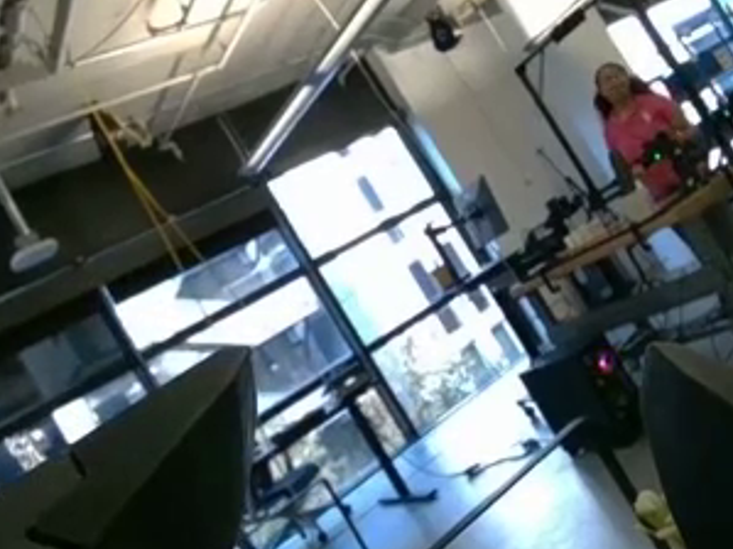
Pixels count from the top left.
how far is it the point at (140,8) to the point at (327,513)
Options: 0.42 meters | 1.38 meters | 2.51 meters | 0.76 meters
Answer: 2.51 meters
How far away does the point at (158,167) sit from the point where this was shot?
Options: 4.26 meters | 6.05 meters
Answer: 4.26 meters
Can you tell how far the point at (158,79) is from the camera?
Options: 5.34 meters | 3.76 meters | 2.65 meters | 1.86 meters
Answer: 3.76 meters
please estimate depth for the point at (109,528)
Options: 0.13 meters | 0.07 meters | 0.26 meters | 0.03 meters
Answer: 0.07 meters
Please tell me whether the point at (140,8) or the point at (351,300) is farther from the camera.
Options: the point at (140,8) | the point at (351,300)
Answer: the point at (351,300)
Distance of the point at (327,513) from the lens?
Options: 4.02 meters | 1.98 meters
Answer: 4.02 meters
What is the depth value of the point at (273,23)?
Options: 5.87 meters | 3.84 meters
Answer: 3.84 meters
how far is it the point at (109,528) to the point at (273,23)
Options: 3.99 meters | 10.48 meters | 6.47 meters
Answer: 3.99 meters
